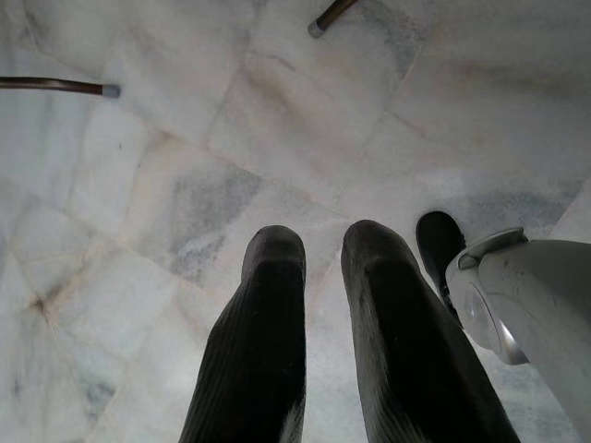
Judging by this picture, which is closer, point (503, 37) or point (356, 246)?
point (356, 246)

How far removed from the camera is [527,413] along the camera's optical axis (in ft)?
2.042

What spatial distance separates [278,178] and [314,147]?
87 mm

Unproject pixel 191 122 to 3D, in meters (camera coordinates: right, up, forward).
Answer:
(-0.206, 0.193, 0.735)

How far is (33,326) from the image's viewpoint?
2.886ft

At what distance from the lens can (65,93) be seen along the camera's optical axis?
833 millimetres

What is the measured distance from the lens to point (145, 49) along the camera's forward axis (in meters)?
0.762

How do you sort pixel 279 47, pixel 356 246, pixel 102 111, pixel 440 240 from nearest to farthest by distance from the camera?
pixel 356 246 → pixel 440 240 → pixel 279 47 → pixel 102 111

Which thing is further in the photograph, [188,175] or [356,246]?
[188,175]

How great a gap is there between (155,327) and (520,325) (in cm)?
73.9

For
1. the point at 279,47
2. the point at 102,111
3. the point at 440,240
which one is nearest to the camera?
the point at 440,240

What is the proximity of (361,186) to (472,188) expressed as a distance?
18.1 centimetres

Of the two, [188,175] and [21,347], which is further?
[21,347]

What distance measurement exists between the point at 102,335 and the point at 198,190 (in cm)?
40.3

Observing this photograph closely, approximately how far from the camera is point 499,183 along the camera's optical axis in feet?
1.997

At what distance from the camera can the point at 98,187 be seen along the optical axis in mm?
810

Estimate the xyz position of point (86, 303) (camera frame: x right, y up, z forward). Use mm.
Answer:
(-470, -184, 837)

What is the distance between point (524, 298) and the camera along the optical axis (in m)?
0.205

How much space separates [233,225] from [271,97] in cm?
25.0

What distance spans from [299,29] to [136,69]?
13.80 inches

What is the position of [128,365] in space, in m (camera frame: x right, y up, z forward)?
(-0.367, -0.316, 0.817)

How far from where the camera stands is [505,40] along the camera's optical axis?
0.598 metres

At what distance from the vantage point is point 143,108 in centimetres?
76.6
